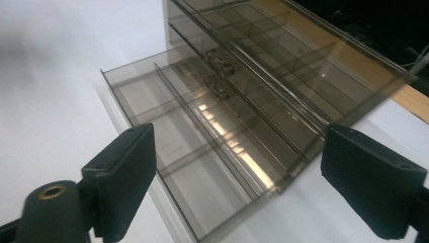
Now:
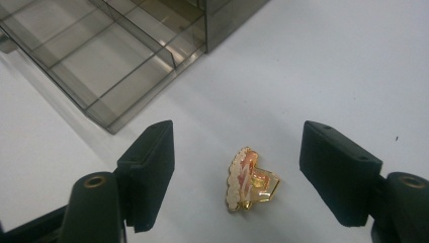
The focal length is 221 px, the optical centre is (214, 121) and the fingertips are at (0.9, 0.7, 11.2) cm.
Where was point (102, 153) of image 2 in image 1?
out of view
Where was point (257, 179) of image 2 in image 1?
out of view
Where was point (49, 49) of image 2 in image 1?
[163, 161]
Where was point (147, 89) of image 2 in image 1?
[230, 214]
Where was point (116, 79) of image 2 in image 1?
[209, 200]
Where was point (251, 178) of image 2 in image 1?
out of view
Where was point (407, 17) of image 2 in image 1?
out of view
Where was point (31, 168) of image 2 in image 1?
out of view
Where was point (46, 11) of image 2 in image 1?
[164, 127]
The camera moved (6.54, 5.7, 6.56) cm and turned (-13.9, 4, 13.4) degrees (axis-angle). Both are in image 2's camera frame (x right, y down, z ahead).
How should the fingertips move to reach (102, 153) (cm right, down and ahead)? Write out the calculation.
Same point in image 1: out of view, so can't triangulate
Estimated depth ≈ 14.1 cm
Right of the camera = (x − centre x) × depth ÷ focal length = (102 − 214) × 14.1 ÷ 221 = -7.1 cm
Down from the camera = (y − centre y) × depth ÷ focal length = (153 − 121) × 14.1 ÷ 221 = 2.0 cm
From the fingertips = (right, down, depth) − fingertips = (-7.1, 2.0, 14.1) − (0.9, 0.7, 11.2) = (-8.0, 1.3, 2.9) cm
Between the fingers? no
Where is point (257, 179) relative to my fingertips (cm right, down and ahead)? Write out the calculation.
Same point in image 1: out of view, so can't triangulate
Estimated depth ≈ 12.9 cm
Right of the camera = (x − centre x) × depth ÷ focal length = (257 − 214) × 12.9 ÷ 221 = 2.5 cm
Down from the camera = (y − centre y) × depth ÷ focal length = (179 − 121) × 12.9 ÷ 221 = 3.4 cm
From the fingertips = (right, down, depth) − fingertips = (2.5, 3.4, 12.9) − (0.9, 0.7, 11.2) = (1.6, 2.7, 1.7) cm
Between the fingers? no
